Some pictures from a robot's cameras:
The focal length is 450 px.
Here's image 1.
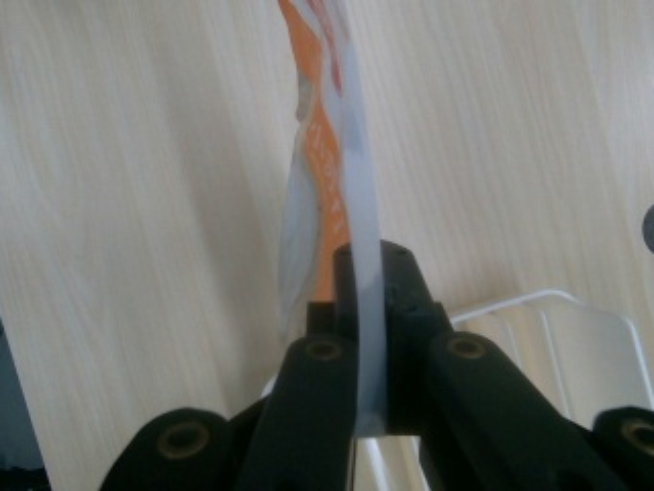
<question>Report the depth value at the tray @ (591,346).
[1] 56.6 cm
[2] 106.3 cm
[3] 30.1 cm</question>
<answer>3</answer>
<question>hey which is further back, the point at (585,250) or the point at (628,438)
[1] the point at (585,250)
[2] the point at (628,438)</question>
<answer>1</answer>
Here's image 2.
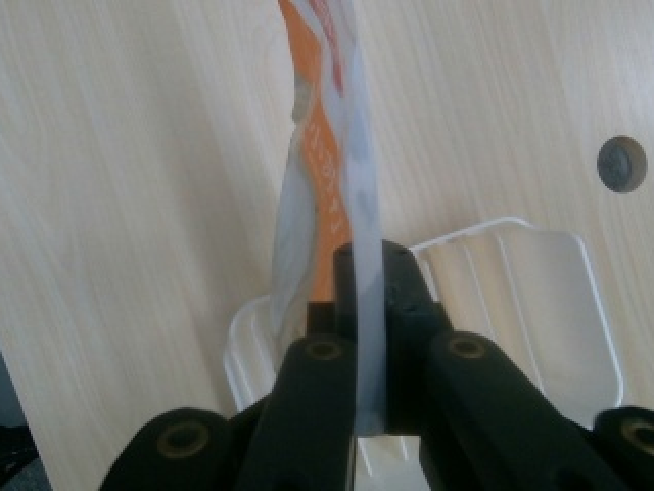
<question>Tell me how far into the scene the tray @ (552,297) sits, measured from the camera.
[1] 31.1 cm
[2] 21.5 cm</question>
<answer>1</answer>
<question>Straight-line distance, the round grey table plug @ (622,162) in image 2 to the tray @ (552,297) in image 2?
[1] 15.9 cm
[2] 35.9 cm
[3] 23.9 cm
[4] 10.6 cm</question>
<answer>1</answer>
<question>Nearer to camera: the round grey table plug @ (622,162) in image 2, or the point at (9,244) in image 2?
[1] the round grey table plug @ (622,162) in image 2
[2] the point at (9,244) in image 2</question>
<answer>2</answer>
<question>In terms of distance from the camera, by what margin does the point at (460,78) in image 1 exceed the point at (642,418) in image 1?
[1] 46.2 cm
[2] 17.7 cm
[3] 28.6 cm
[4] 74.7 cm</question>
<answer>3</answer>
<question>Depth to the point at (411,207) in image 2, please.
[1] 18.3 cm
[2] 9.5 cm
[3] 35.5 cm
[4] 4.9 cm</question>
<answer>3</answer>
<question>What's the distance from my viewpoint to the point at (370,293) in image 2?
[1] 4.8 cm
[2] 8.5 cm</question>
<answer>2</answer>
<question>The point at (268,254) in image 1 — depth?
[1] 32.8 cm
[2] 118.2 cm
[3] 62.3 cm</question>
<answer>1</answer>
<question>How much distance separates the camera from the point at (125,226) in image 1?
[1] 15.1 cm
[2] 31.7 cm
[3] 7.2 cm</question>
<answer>2</answer>
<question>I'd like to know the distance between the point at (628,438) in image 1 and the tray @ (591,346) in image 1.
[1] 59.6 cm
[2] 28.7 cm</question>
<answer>2</answer>
